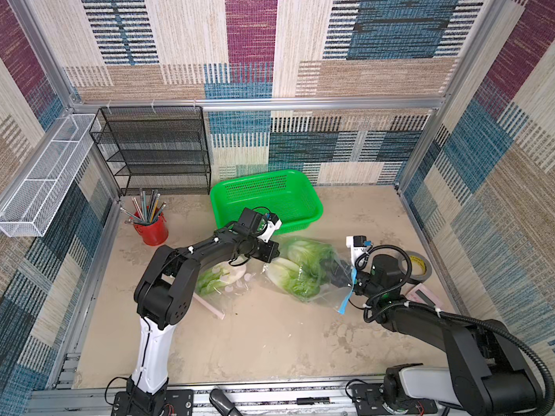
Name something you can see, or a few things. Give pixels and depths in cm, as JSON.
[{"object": "red pencil cup", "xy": [155, 233], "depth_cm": 106.0}, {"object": "coloured pencils bundle", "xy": [152, 212], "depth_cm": 102.4}]
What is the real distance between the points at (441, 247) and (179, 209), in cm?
95.6
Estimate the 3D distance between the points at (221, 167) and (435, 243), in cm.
83.7
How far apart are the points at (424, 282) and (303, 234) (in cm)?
41.2
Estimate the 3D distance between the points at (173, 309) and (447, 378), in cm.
48.9
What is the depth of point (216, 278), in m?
0.862
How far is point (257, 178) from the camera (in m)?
1.146
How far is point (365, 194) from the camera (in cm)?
121.6
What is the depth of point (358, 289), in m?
0.774
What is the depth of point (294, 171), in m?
1.169
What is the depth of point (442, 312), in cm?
54.2
